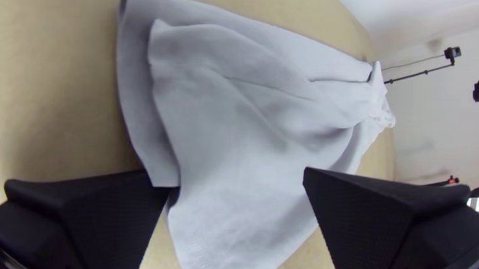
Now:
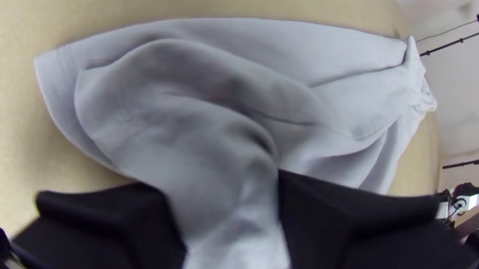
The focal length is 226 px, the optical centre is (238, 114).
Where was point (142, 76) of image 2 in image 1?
[199, 41]
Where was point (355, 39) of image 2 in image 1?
[332, 55]
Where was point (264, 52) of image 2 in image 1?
[273, 48]
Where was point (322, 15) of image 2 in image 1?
[308, 31]
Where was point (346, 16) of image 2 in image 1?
[326, 36]
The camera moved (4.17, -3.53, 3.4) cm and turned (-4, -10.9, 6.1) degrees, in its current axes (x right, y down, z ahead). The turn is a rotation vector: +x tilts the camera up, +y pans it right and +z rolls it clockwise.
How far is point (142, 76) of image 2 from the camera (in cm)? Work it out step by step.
Same point in image 1: (199, 41)
Lens distortion: too large to triangulate
Depth by eye: about 9.8 cm
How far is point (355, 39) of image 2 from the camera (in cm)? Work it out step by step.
Same point in image 1: (332, 55)
Lens distortion: too large to triangulate
Depth by eye: about 23.3 cm
